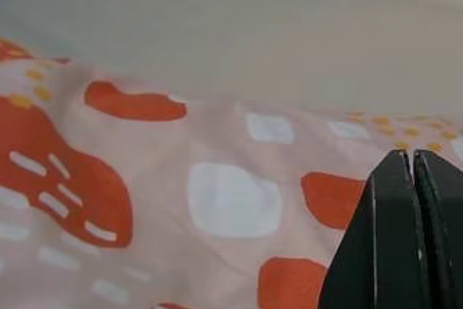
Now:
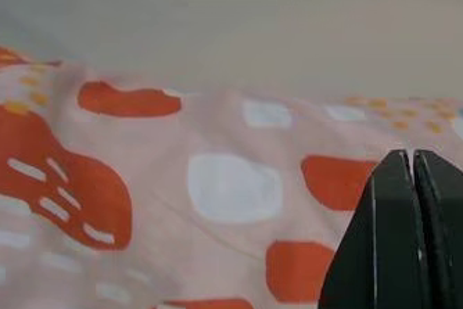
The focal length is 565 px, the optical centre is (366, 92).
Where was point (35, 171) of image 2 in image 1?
moved
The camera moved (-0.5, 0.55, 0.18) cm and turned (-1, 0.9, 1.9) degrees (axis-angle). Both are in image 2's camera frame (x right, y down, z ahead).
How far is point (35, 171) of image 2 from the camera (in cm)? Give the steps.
In image 1: it moved, so can't triangulate
Estimated depth: about 22.5 cm
